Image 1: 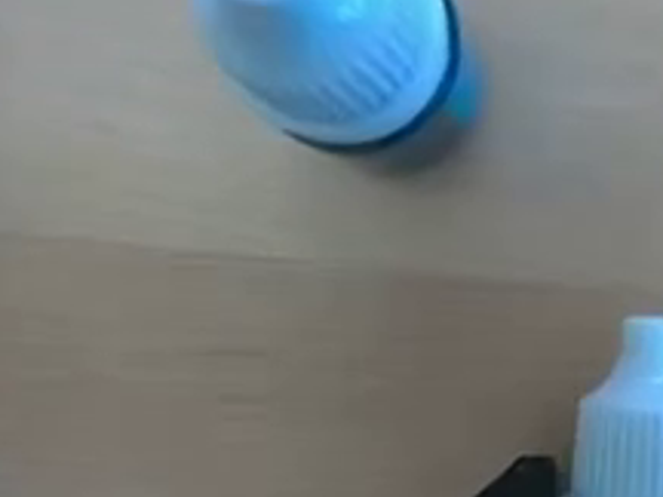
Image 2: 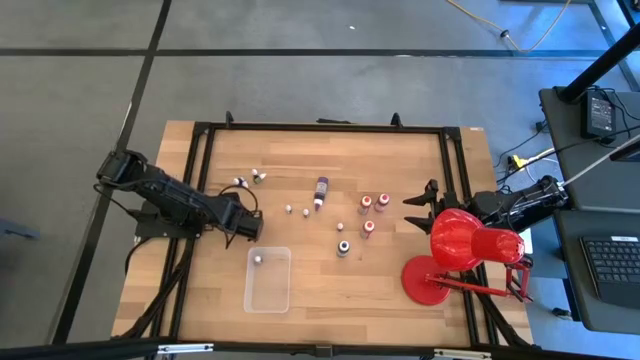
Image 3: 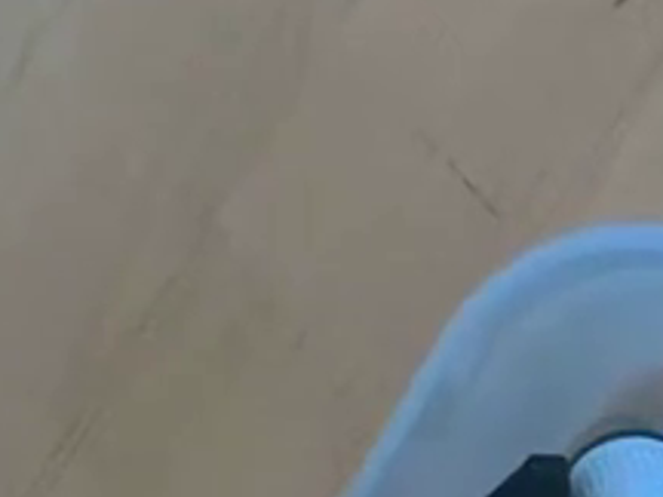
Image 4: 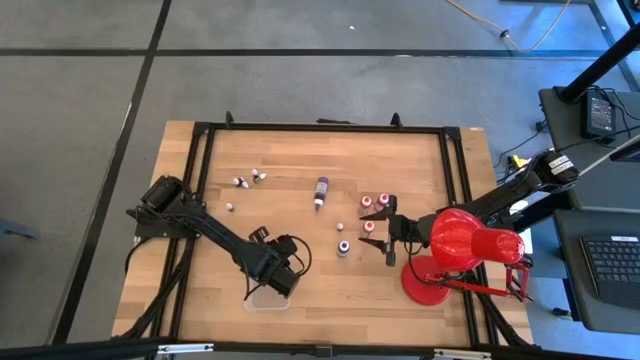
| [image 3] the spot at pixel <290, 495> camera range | 16.0cm |
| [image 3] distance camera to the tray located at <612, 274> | 14.3cm |
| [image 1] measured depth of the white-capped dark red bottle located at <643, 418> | 8.8cm |
